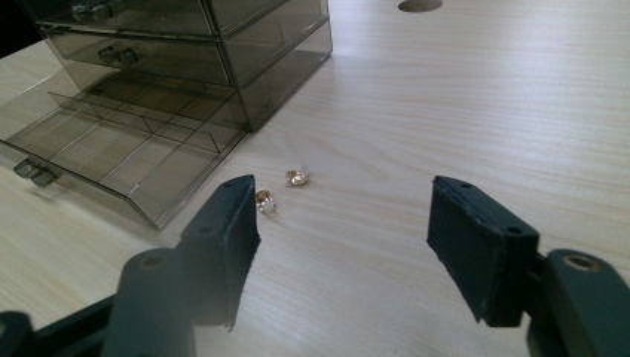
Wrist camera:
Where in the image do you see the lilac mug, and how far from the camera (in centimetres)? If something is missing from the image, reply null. null
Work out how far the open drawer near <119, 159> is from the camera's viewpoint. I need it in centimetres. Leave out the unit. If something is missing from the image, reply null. 24
